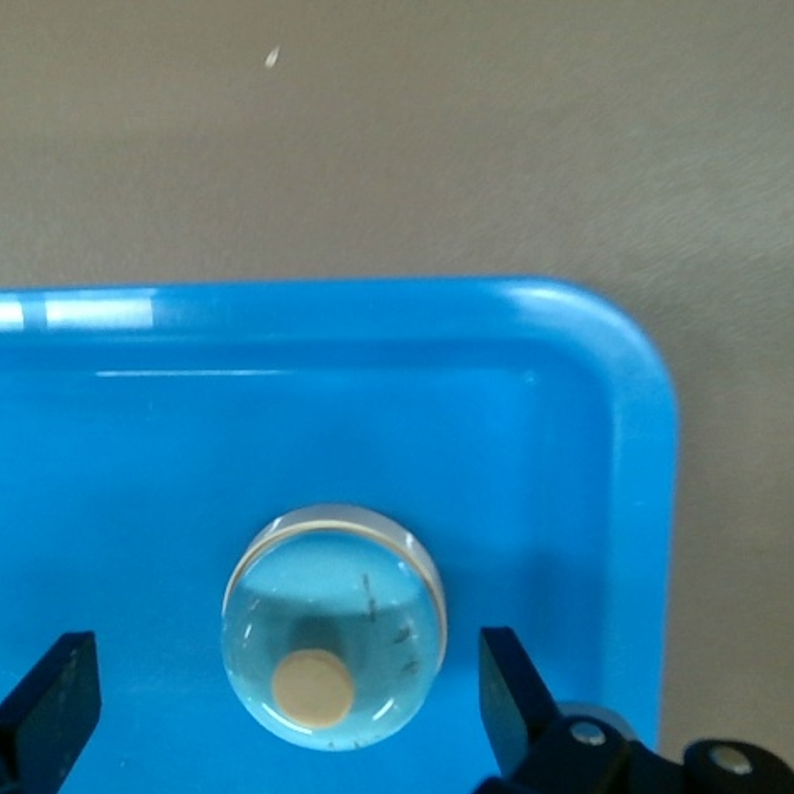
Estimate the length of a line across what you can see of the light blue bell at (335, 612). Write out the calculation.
Physical size ≈ 6.3 cm
Edges: (335, 505), (335, 751)
Apparent size = 751 − 505 = 246 px
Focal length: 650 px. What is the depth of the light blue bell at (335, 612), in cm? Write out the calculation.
Depth = focal length × physical size / apparent size = 650 × 6.3 / 246 = 16.6 cm
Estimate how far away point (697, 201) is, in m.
0.17
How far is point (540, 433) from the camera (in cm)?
17.7
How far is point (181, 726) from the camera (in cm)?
20.9
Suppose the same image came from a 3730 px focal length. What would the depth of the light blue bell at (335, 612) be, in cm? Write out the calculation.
Depth = focal length × physical size / apparent size = 3730 × 6.3 / 246 = 95.5 cm
